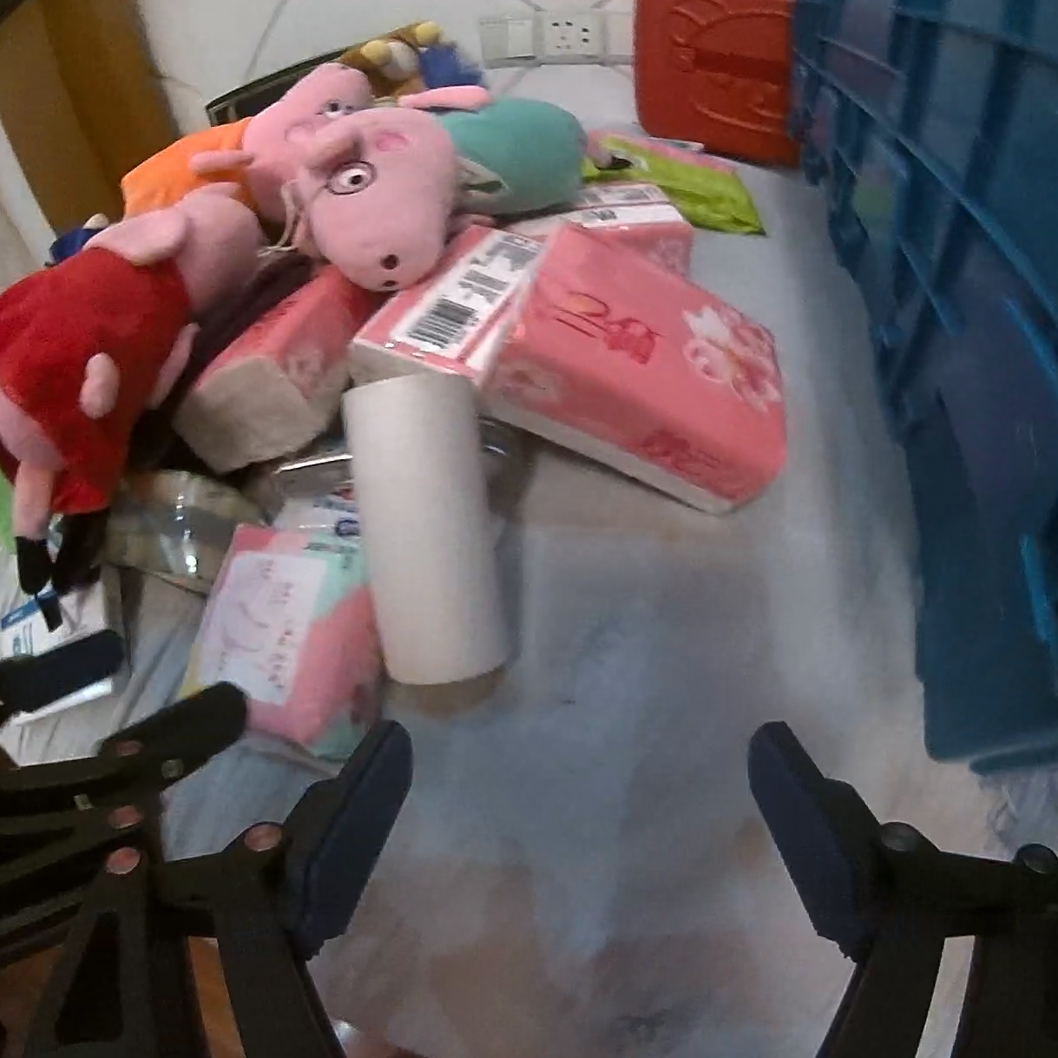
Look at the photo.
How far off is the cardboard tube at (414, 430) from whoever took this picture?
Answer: Roughly 15 cm.
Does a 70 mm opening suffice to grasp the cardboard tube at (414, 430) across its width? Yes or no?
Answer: Yes.
